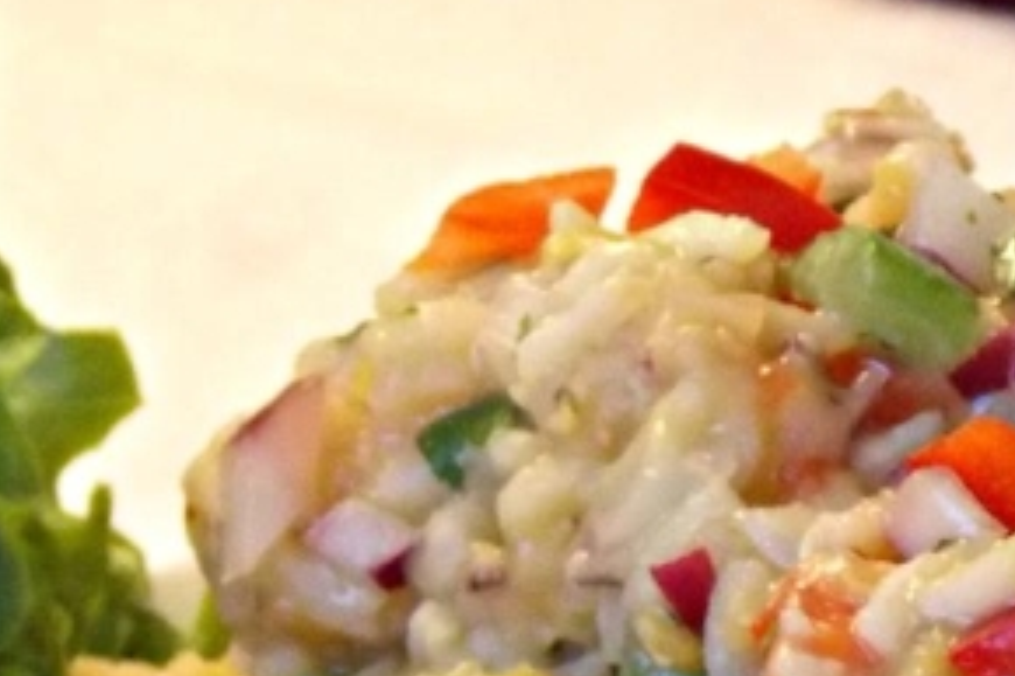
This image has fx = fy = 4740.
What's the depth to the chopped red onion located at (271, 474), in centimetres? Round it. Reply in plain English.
Its depth is about 35 cm.
